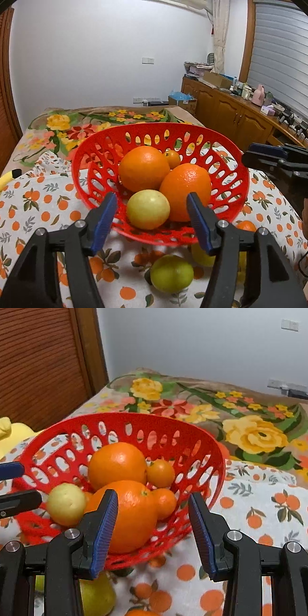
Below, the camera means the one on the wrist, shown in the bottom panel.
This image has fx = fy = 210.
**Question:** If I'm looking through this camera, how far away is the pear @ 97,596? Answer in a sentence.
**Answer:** The photo places the pear @ 97,596 at a depth of 14.5 centimeters.

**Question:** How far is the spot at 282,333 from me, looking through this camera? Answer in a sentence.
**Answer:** In this image, the depth of the spot at 282,333 is roughly 130.9 centimeters.

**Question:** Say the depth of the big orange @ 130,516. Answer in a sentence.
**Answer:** The range from the camera to the big orange @ 130,516 is 18.5 centimeters.

